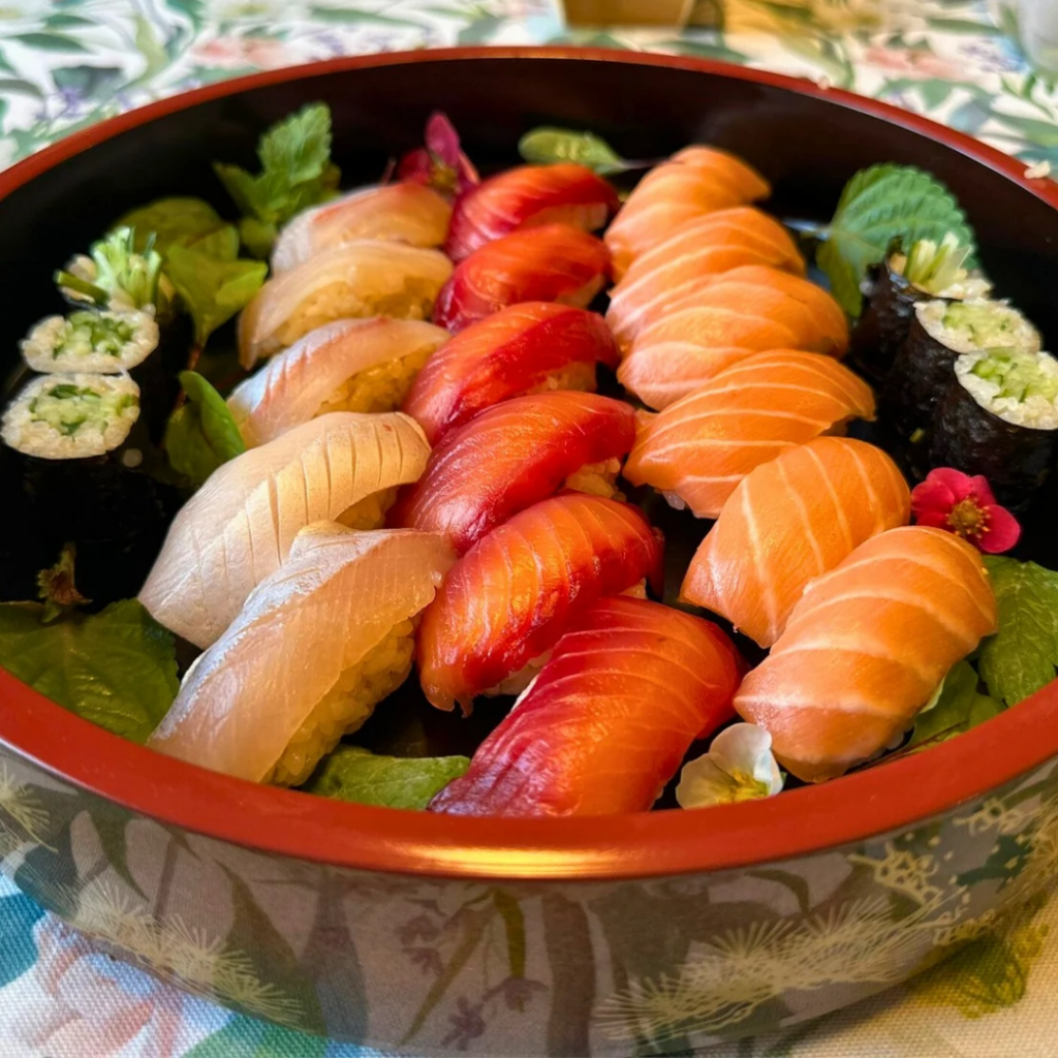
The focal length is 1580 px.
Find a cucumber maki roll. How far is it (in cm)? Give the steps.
Pixel: (942, 351)
Edges: (885, 406), (1006, 304)
Apparent size = √((1006 - 885)² + (406 - 304)²) = 158 px
True size ≈ 3.9 cm
Depth = focal length × true size / apparent size = 1580 × 3.9 / 158 = 39.0 cm
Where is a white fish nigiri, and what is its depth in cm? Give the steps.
Pixel: (307, 653)
Edges: (196, 763), (428, 532)
Apparent size = √((428 - 196)² + (763 - 532)²) = 327 px
True size ≈ 6.5 cm
Depth = focal length × true size / apparent size = 1580 × 6.5 / 327 = 31.4 cm
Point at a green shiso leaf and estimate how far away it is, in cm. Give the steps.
Pixel: (384, 778)
Edges: (310, 778), (469, 765)
Apparent size = √((469 - 310)² + (778 - 765)²) = 160 px
True size ≈ 3.1 cm
Depth = focal length × true size / apparent size = 1580 × 3.1 / 160 = 30.6 cm
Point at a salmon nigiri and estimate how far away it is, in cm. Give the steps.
Pixel: (603, 716)
Edges: (453, 813), (721, 631)
Apparent size = √((721 - 453)² + (813 - 631)²) = 324 px
True size ≈ 6.3 cm
Depth = focal length × true size / apparent size = 1580 × 6.3 / 324 = 30.7 cm
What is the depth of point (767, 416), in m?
0.375
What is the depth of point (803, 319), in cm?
40.9
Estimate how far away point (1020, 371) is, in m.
0.372
